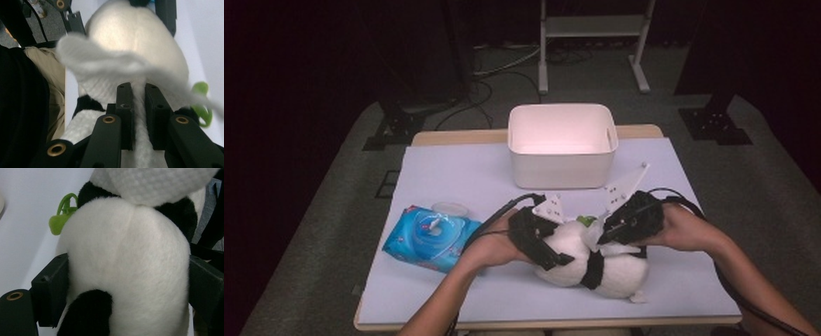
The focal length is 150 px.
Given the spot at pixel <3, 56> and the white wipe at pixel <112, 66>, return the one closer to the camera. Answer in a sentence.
Of the white wipe at pixel <112, 66> and the spot at pixel <3, 56>, the one nearer the lens is the white wipe at pixel <112, 66>.
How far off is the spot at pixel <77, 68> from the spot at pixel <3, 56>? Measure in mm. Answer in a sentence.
Going straight from the spot at pixel <3, 56> to the spot at pixel <77, 68> covers 296 mm.
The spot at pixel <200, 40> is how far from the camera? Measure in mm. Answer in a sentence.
The spot at pixel <200, 40> sits 268 mm from the camera.
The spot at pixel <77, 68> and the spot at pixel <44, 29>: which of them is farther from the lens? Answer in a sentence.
Between the spot at pixel <77, 68> and the spot at pixel <44, 29>, the more distant from the lens is the spot at pixel <44, 29>.
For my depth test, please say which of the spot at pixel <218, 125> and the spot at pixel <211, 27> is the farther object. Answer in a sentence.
When the spot at pixel <218, 125> and the spot at pixel <211, 27> are compared by camera distance, the farther is the spot at pixel <211, 27>.
